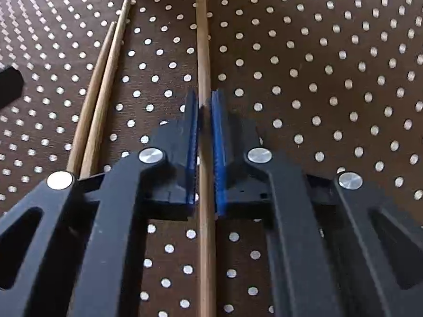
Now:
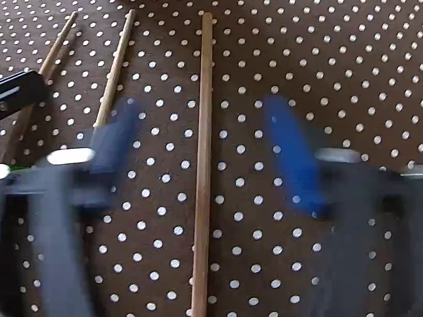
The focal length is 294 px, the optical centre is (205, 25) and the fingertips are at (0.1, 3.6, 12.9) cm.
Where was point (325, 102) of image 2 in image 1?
[349, 84]
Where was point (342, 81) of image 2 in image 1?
[367, 60]
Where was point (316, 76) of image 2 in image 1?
[338, 55]
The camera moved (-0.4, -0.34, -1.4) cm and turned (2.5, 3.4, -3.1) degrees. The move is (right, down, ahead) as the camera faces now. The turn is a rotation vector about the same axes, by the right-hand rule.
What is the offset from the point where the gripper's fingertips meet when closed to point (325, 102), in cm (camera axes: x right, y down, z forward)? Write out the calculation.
In image 1: (349, 84)
Lens distortion: too large to triangulate
Depth ≈ 14.0 cm
Right of the camera ≈ 6.3 cm
Down from the camera ≈ 4.0 cm
Offset = (right, down, depth) - fingertips = (6.3, 4.0, 14.0) - (0.1, 3.6, 12.9) = (6.2, 0.4, 1.1) cm
Is that point where the fingertips would close? no
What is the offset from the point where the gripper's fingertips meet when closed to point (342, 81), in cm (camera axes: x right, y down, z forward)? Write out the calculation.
In image 1: (367, 60)
Lens distortion: too large to triangulate
Depth ≈ 14.6 cm
Right of the camera ≈ 7.5 cm
Down from the camera ≈ 3.1 cm
Offset = (right, down, depth) - fingertips = (7.5, 3.1, 14.6) - (0.1, 3.6, 12.9) = (7.4, -0.5, 1.7) cm
Is that point where the fingertips would close? no
